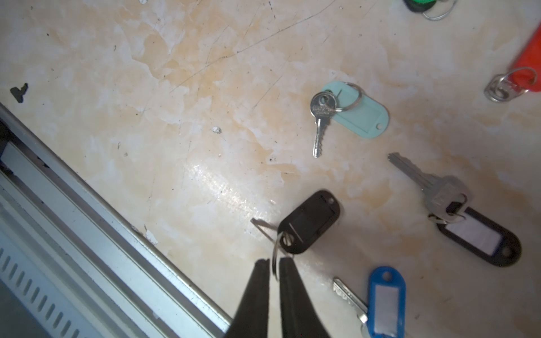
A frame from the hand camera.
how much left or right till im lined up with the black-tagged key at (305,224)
Right by 2cm.
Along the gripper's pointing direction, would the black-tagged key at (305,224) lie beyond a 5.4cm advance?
No.
